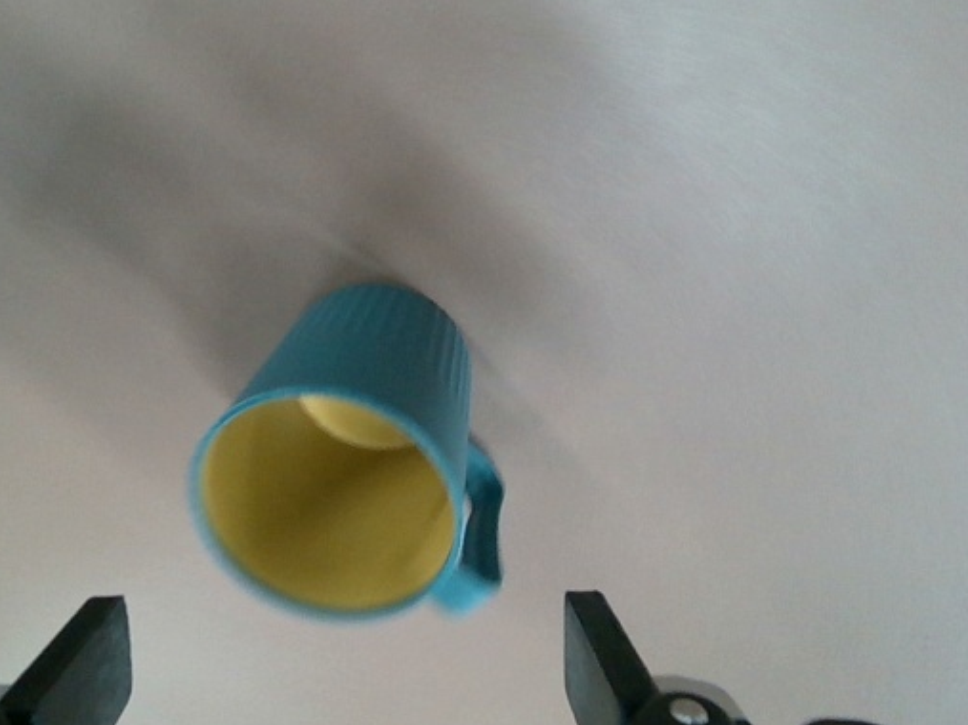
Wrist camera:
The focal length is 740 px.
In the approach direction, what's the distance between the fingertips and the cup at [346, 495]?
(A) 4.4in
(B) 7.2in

(A)

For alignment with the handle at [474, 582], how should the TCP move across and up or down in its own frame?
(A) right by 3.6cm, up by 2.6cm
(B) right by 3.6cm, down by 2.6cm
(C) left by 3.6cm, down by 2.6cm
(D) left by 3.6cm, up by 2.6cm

(B)

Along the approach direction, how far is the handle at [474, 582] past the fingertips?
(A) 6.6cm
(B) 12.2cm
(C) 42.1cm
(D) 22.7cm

(A)

